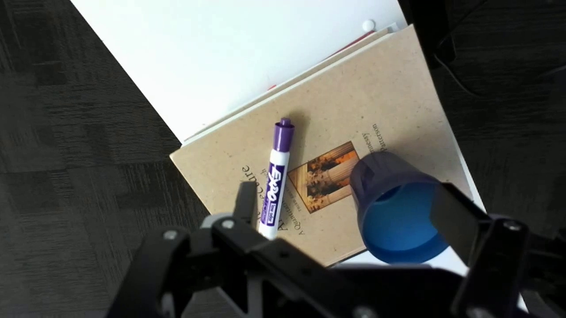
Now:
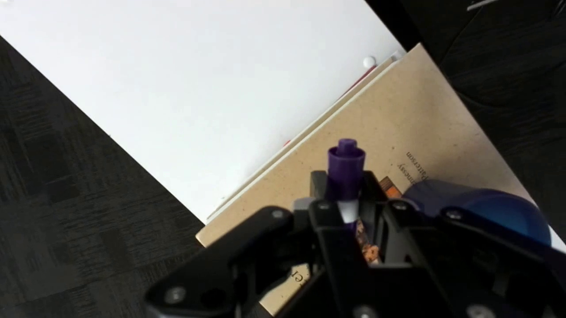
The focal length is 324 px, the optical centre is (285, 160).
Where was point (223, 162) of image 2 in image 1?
[209, 91]
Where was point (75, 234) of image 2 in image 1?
[60, 120]
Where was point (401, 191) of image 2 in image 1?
[360, 156]
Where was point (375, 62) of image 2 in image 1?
[374, 27]
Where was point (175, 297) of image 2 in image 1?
on the gripper
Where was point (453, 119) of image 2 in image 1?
[422, 104]
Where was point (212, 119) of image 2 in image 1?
[206, 46]
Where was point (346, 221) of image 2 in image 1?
moved
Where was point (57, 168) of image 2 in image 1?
[46, 51]
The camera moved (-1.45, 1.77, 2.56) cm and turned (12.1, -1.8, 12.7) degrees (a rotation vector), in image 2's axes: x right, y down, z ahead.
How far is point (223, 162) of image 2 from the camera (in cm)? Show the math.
In image 1: (209, 91)
Lens distortion: small
Without the rotation = (209, 91) rotated by (-12.1, 1.8, -12.7) degrees = (215, 177)
Disparity in y = 177 - 162 = 15 px
Pixels from centre = 177 - 160 = 17 px
Depth = (focal length * move down - pixels from centre * move ahead) / disparity = (324 * 1.77 - 17 * 2.56) / 15 = (573.48 - 43.52) / 15 = 529.96 / 15 = 35.3 cm
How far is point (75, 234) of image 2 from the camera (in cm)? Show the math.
In image 1: (60, 120)
Lens distortion: small
Without the rotation = (60, 120) rotated by (-12.1, 1.8, -12.7) degrees = (76, 237)
Disparity in y = 237 - 234 = 3 px, too small to triangulate
Depth by eye: about 99.0 cm
